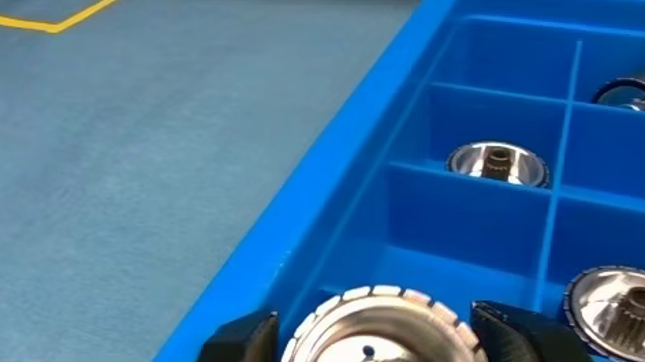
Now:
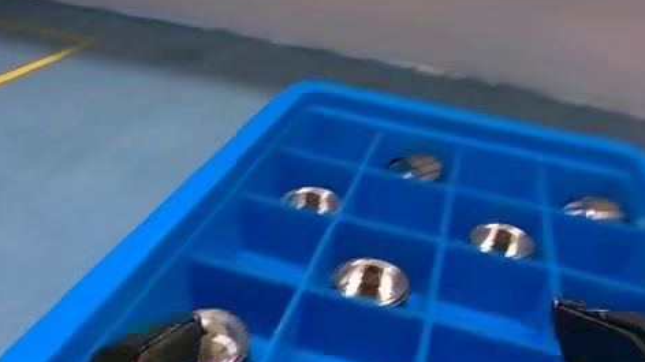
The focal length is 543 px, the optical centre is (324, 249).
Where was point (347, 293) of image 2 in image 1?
[584, 331]
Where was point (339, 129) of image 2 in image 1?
[517, 43]
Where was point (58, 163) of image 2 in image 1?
[134, 123]
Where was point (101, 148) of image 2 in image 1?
[186, 98]
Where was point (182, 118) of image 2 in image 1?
[283, 48]
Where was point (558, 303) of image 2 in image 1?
on the gripper
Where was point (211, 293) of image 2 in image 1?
hidden
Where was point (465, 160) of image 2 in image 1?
out of view
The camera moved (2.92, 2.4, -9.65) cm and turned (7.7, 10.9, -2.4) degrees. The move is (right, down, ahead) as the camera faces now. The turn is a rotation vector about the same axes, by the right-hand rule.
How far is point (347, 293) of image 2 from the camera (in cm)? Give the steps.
Same point in image 1: (584, 331)
Lens distortion: small
Corrected for the turn = (584, 331) rotated by (-7.7, -10.9, 2.4) degrees = (467, 408)
Disparity in x = 467 - 347 = 120 px
Pixels from centre = 467 - 324 = 143 px
Depth = (focal length * move right - pixels from centre * move ahead) / disparity = (543 * 2.92 - 143 * (-9.65)) / 120 = (1585.56 - (-1379.95)) / 120 = 2965.51 / 120 = 24.7 cm
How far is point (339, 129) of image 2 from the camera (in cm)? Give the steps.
Same point in image 1: (517, 43)
Lens distortion: small
Corrected for the turn = (517, 43) rotated by (-7.7, -10.9, 2.4) degrees = (408, 136)
Disparity in x = 408 - 339 = 69 px
Pixels from centre = 408 - 324 = 84 px
Depth = (focal length * move right - pixels from centre * move ahead) / disparity = (543 * 2.92 - 84 * (-9.65)) / 69 = (1585.56 - (-810.6)) / 69 = 2396.16 / 69 = 34.7 cm
